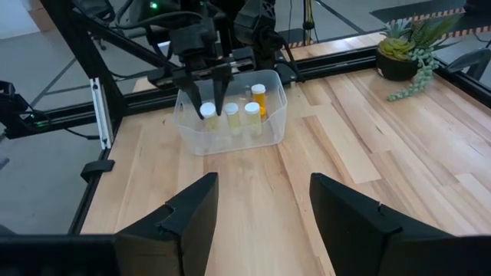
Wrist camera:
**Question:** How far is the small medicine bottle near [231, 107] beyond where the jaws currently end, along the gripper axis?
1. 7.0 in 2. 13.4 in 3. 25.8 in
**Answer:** 2

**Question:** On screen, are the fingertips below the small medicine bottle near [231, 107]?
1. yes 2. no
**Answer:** 1

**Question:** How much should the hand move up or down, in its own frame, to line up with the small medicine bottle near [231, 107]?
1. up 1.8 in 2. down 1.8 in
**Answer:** 2

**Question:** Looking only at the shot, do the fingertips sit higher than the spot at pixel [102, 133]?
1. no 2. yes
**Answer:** 1

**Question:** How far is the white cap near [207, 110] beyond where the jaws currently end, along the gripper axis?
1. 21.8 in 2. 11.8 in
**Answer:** 2

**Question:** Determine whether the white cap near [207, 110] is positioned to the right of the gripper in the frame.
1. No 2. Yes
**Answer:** 1

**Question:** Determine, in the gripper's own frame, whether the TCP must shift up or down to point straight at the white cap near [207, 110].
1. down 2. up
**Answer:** 1

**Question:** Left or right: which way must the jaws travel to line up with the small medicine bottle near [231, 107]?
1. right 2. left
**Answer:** 2

